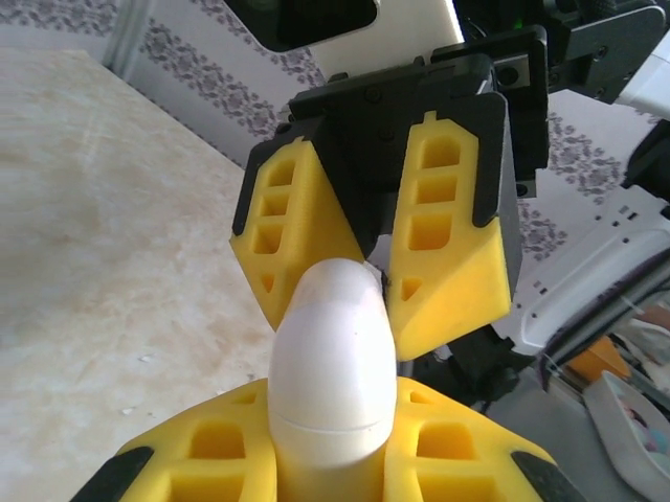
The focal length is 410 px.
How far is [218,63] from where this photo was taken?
759 millimetres

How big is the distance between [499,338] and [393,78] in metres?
0.387

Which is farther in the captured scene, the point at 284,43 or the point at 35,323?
the point at 35,323

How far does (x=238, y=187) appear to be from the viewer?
0.685 meters

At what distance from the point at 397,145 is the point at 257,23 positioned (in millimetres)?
62

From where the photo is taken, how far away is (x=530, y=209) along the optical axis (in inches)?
28.13

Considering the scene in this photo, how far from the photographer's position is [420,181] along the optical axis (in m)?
0.109

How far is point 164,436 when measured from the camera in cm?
6.4

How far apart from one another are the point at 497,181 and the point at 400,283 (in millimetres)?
34

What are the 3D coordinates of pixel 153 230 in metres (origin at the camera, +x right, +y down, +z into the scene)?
(-0.207, -0.028, 0.486)

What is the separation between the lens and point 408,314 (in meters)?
0.097

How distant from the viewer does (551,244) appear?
727 mm

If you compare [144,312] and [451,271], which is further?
[144,312]

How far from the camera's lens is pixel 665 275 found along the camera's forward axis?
0.597 metres

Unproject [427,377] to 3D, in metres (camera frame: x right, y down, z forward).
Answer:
(0.133, 0.163, 0.548)

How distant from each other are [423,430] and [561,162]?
732 millimetres

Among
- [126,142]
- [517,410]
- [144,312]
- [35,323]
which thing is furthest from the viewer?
[517,410]

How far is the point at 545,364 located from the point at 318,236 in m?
0.798

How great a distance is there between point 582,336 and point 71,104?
2.961ft

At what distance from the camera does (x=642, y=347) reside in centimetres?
123.2

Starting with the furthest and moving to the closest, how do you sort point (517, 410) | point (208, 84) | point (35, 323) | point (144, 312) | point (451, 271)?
1. point (208, 84)
2. point (517, 410)
3. point (144, 312)
4. point (35, 323)
5. point (451, 271)

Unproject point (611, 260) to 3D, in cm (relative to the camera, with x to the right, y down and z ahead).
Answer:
(27.1, 0.6, 39.0)

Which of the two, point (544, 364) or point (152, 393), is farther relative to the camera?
point (544, 364)
